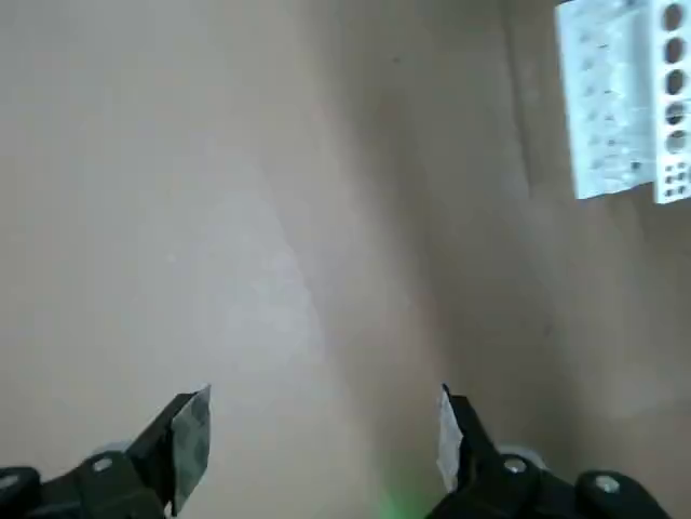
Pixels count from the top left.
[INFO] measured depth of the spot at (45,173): 47.0 cm.
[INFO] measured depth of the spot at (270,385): 56.1 cm.
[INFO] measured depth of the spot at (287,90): 46.3 cm.
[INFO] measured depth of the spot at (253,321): 53.4 cm.
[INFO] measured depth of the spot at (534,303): 55.1 cm.
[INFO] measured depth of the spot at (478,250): 52.6 cm.
